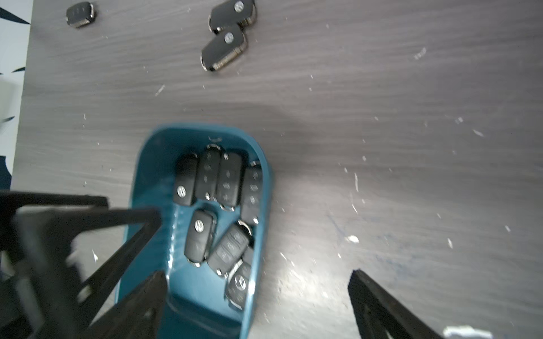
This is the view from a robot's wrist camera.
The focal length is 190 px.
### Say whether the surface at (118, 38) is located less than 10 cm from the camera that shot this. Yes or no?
No.

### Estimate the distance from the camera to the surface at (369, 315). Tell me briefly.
The surface at (369, 315) is at a depth of 8.1 cm.

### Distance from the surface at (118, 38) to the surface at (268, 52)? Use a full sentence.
From the surface at (268, 52) to the surface at (118, 38) it is 30.9 cm.

